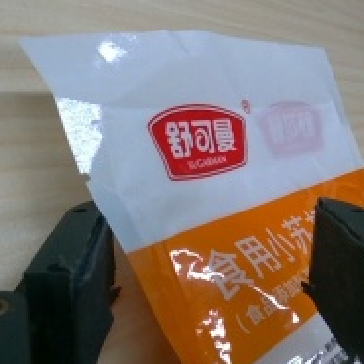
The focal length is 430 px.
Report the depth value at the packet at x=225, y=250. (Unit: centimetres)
9.7 centimetres
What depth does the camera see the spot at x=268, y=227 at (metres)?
0.109 metres
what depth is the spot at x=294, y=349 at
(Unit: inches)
3.7 inches
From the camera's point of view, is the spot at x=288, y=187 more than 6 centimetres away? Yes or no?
Yes
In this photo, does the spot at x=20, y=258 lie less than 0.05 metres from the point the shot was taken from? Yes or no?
No
